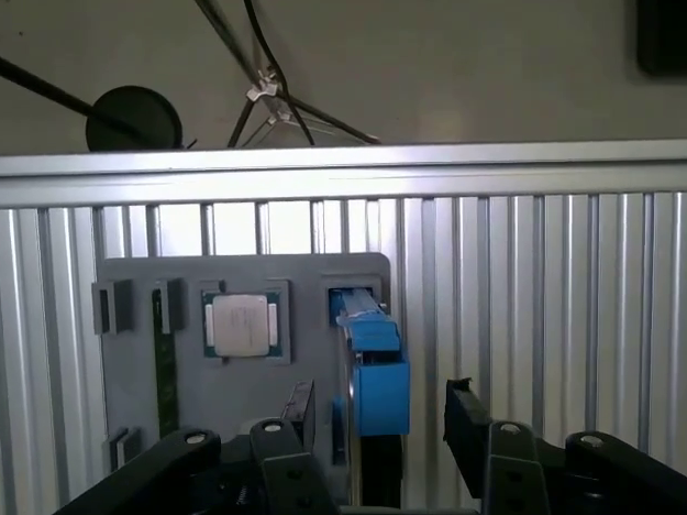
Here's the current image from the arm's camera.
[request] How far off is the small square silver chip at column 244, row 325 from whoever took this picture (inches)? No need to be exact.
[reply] 12
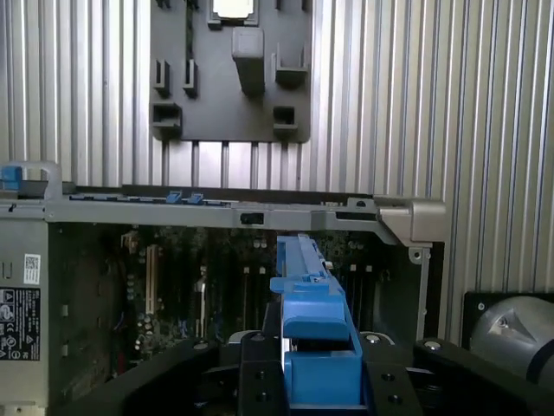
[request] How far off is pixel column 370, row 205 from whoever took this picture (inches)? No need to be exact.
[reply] 13
